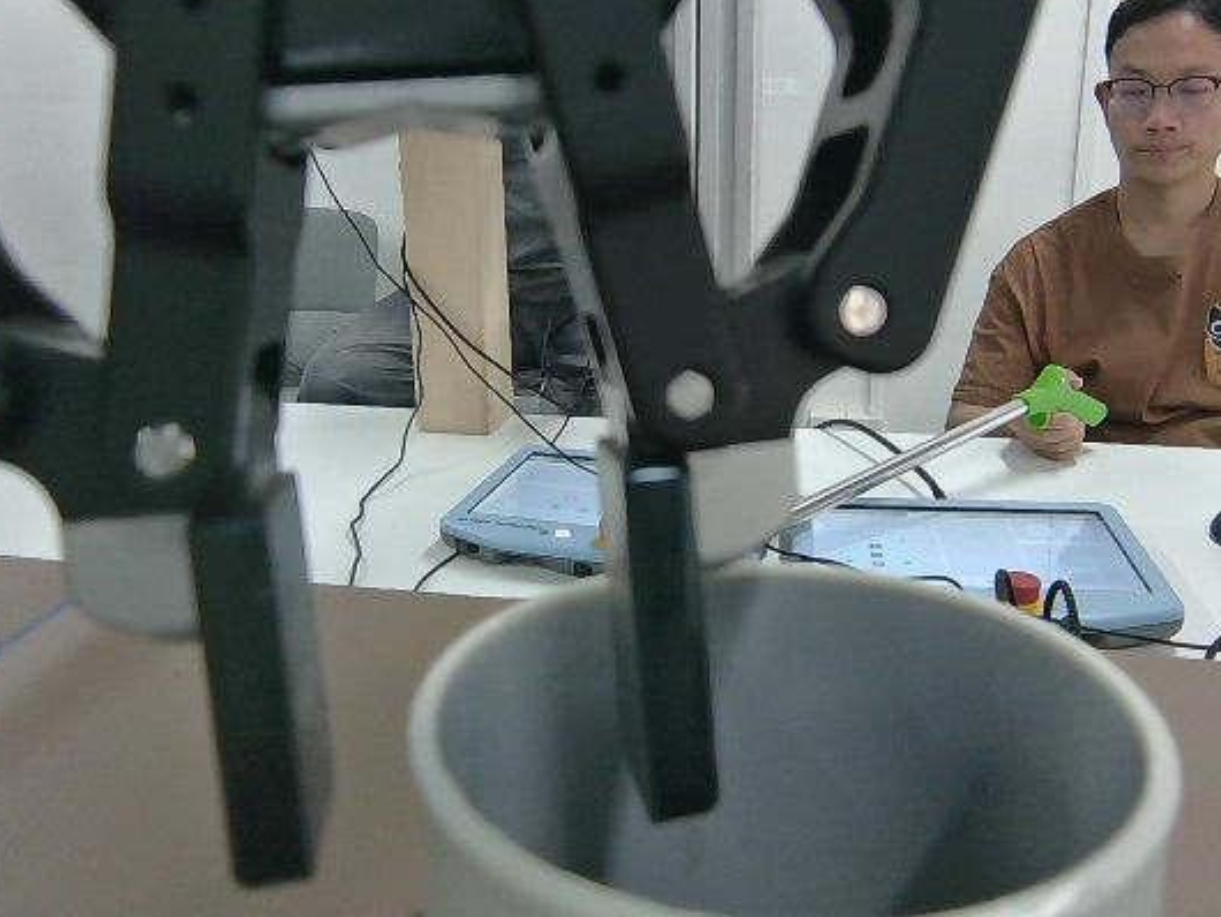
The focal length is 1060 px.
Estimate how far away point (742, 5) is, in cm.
53.6
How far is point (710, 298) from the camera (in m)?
0.110
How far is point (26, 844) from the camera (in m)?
0.458
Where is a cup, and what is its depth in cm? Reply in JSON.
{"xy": [931, 754], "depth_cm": 14.9}
